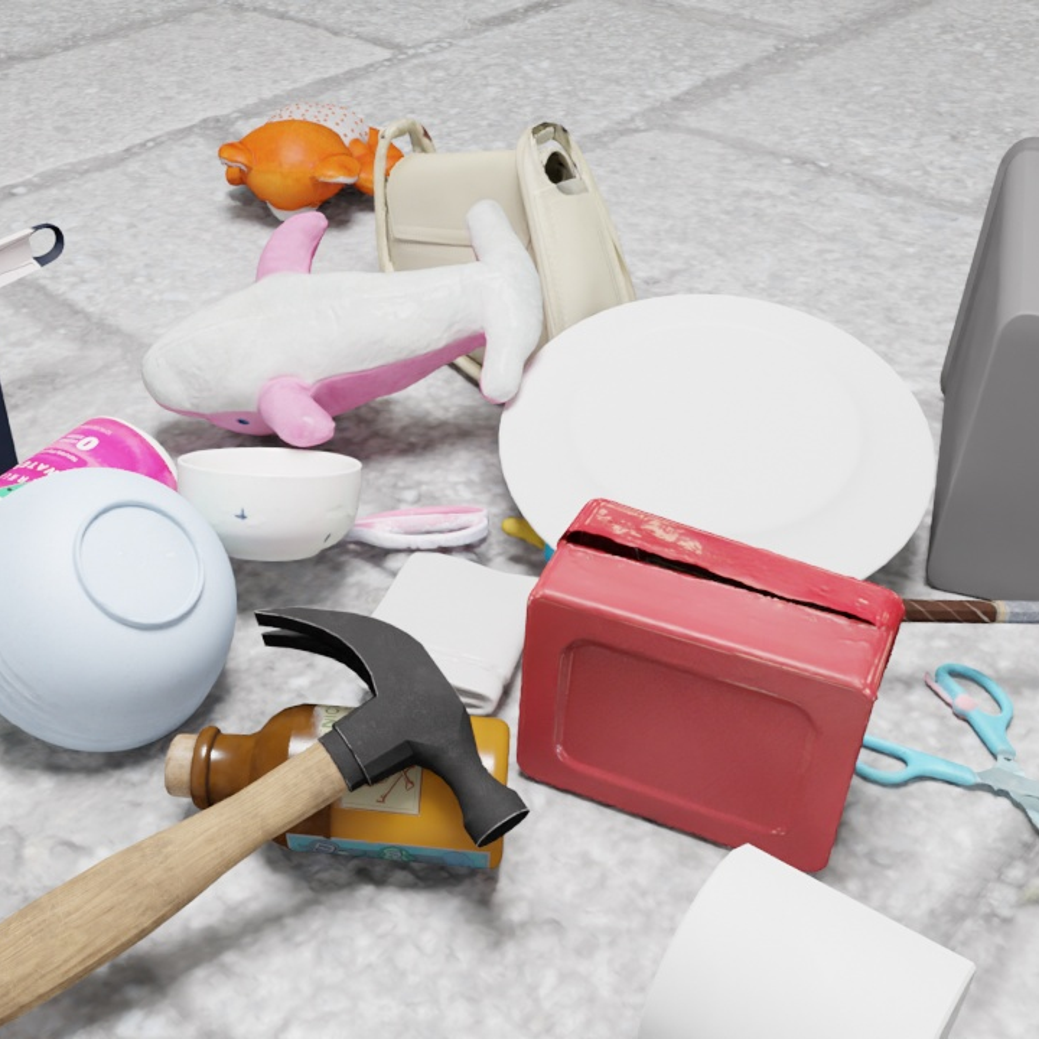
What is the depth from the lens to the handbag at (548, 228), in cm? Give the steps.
Opposite edges: (375, 230), (615, 231)
Real size parallel to the image plane ≈ 17.3 cm
Size in the image = sqrt((615 - 375)^2 + (231 - 230)^2) = 240 px
Focal length ≈ 1320 px
Distance from the camera = focal length * real size / size in the image = 1320 * 17.3 / 240 = 95.2 cm
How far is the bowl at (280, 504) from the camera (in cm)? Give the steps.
Opposite edges: (178, 488), (360, 488)
Real size parallel to the image plane ≈ 10.3 cm
Size in the image = 360 - 178 = 182 px
Distance from the camera = focal length * real size / size in the image = 1320 * 10.3 / 182 = 74.7 cm
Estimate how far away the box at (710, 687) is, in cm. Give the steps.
Opposite edges: (524, 625), (865, 733)
Real size parallel to the image plane ≈ 16.7 cm
Size in the image = sqrt((865 - 524)^2 + (733 - 625)^2) = 358 px
Distance from the camera = focal length * real size / size in the image = 1320 * 16.7 / 358 = 61.6 cm
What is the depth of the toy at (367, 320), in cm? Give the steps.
Opposite edges: (141, 368), (539, 277)
Real size parallel to the image plane ≈ 26.6 cm
Size in the image = sqrt((539 - 141)^2 + (368 - 277)^2) = 408 px
Distance from the camera = focal length * real size / size in the image = 1320 * 26.6 / 408 = 86.1 cm
